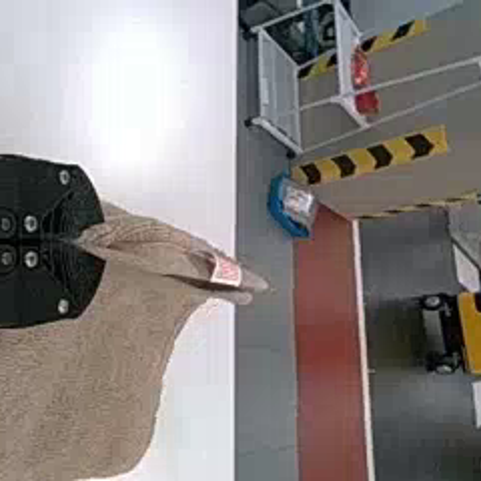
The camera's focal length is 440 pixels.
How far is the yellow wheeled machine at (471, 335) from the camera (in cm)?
384.5
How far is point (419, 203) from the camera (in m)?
2.645
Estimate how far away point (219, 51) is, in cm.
53.9
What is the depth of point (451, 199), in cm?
258.5
